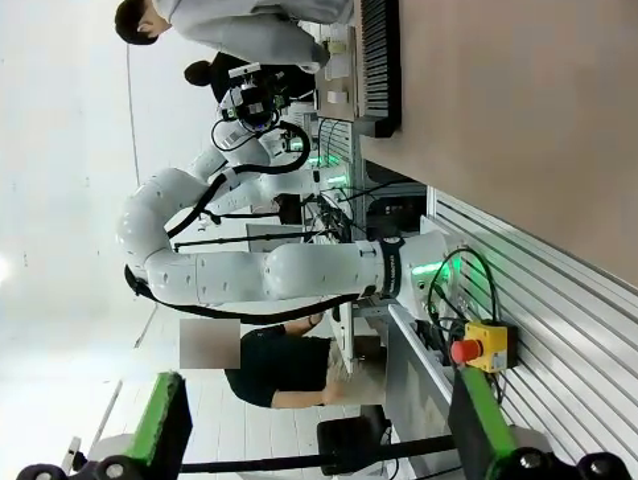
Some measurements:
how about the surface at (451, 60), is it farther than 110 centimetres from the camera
No.
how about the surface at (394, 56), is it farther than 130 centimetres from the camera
No.
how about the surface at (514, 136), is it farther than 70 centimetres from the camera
No.
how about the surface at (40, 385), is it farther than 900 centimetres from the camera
No.
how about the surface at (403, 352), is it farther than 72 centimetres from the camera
Yes.
